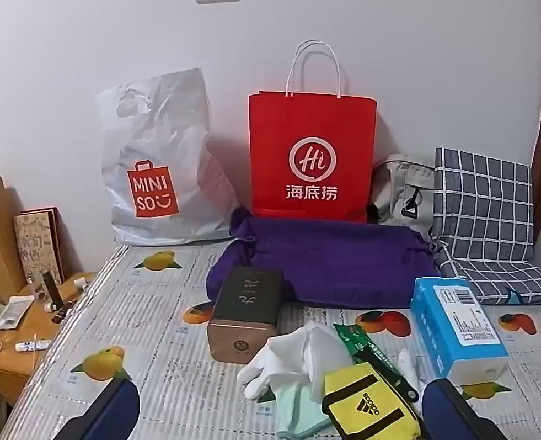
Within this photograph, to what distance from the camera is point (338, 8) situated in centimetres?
59.8

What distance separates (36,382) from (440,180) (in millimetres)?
723

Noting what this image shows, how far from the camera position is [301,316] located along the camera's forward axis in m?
0.464

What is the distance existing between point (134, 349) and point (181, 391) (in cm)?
10.2

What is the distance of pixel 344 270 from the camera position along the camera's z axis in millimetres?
558

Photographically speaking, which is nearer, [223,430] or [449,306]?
[223,430]

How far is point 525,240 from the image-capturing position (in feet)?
1.888

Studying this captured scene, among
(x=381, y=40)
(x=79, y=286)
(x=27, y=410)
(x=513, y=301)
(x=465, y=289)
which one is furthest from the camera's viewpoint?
(x=79, y=286)

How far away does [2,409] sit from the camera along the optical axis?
60.1 cm

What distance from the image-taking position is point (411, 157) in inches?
24.31

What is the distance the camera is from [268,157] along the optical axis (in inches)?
24.45

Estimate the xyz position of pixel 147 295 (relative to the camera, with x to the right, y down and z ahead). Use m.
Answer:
(-0.197, 0.114, 0.506)

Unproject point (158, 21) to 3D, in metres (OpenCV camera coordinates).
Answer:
(-0.238, -0.440, 0.618)

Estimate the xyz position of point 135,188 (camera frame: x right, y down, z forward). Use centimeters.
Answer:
(-23.8, -6.3, 57.0)

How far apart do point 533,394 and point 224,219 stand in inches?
23.39

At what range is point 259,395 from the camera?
0.339 meters

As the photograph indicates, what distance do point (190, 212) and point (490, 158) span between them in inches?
23.37

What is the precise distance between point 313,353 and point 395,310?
0.201m

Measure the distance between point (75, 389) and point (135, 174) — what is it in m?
0.360

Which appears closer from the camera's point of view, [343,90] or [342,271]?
[342,271]

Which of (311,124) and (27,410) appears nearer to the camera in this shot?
(27,410)

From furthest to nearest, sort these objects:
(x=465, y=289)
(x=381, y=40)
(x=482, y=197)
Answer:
(x=381, y=40) > (x=482, y=197) > (x=465, y=289)

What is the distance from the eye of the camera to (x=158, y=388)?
0.345 m
